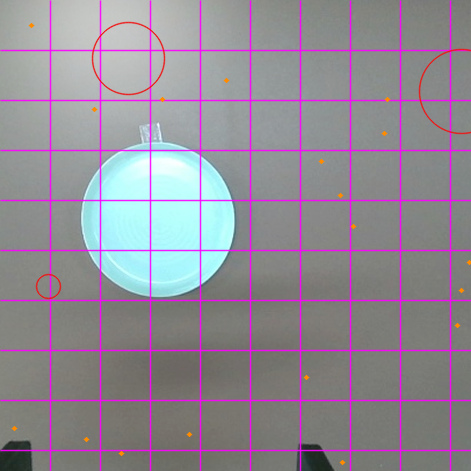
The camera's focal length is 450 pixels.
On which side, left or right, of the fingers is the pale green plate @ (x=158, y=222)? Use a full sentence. Relative to my fingers, the pale green plate @ (x=158, y=222) is on my left.
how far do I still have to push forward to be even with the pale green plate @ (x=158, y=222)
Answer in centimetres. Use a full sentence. Along the tool axis, the pale green plate @ (x=158, y=222) sits beyond the tool tip by 40.1 centimetres.
